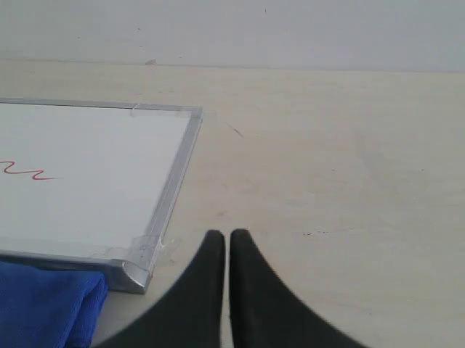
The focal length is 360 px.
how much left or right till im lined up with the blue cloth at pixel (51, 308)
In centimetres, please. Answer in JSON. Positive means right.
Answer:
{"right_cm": -12.6}
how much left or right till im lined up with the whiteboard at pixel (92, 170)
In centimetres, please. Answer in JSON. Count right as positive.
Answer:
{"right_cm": -16.1}
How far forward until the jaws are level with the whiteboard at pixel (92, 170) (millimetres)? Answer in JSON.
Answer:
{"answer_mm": 295}
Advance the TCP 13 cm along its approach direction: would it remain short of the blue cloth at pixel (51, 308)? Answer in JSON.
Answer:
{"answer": false}
